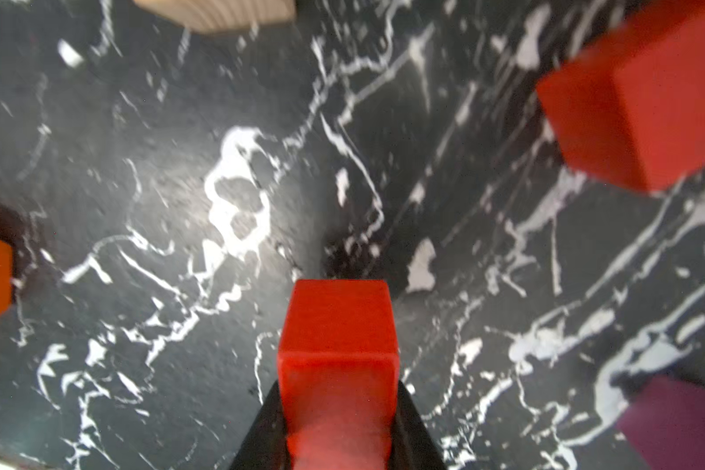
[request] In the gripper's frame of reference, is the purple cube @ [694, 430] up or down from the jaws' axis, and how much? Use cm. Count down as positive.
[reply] 2
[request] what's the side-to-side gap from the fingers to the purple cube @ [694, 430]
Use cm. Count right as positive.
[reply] 12
